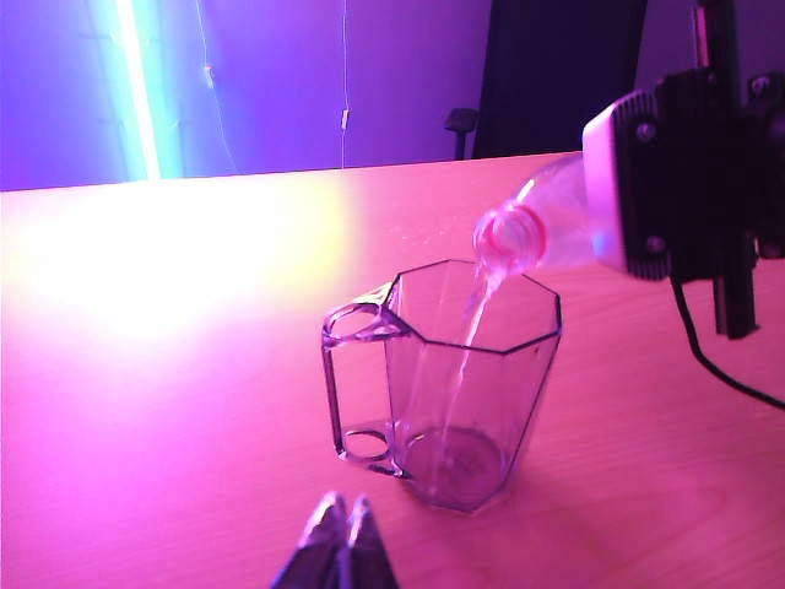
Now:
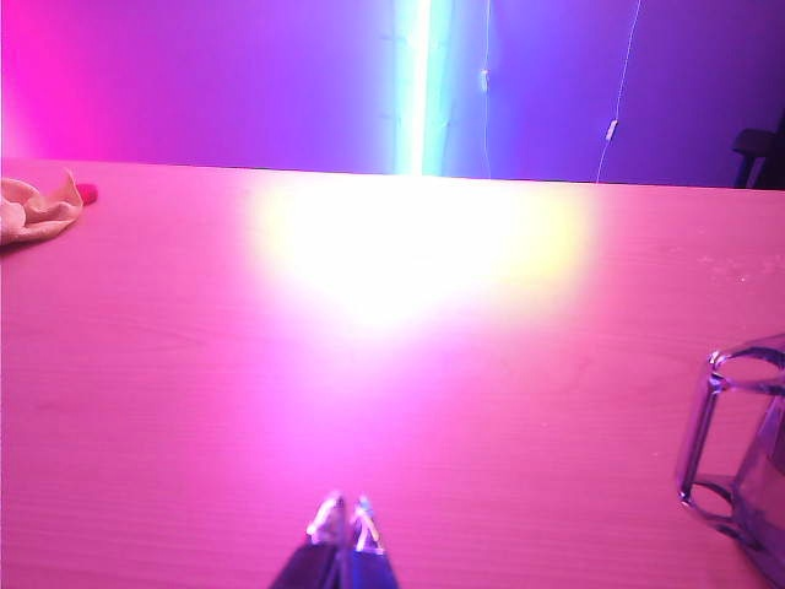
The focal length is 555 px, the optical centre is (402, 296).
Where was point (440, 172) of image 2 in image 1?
[182, 174]
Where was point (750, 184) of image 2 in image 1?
[466, 156]
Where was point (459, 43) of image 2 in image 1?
[173, 39]
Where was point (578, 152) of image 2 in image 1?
[319, 142]
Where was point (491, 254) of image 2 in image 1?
[193, 256]
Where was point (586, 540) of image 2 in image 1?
[265, 516]
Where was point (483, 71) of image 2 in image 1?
[206, 68]
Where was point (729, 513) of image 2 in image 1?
[382, 452]
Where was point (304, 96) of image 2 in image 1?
out of view
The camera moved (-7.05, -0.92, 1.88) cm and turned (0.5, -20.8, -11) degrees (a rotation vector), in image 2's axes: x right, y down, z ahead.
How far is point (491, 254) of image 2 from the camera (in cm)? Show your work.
In image 1: (193, 256)
Lens distortion: small
Without the rotation = (193, 256) rotated by (-0.5, 20.8, 11) degrees = (413, 245)
Parallax in x = 413 − 491 = -78 px
Pixels from centre = 413 − 402 = 11 px
Depth = (focal length × move right − pixels from centre × move ahead) / parallax = (555 × (-7.05) − 11 × 1.88) / (-78) = (-3912.75 − 20.68) / (-78) = -3933.43 / (-78) = 50.4 cm
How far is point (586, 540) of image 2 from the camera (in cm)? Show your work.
In image 1: (265, 516)
Lens distortion: small
Without the rotation = (265, 516) rotated by (-0.5, 20.8, 11) degrees = (429, 504)
Parallax in x = 429 − 586 = -157 px
Pixels from centre = 429 − 402 = 27 px
Depth = (focal length × move right − pixels from centre × move ahead) / parallax = (555 × (-7.05) − 27 × 1.88) / (-157) = (-3912.75 − 50.76) / (-157) = -3963.51 / (-157) = 25.2 cm
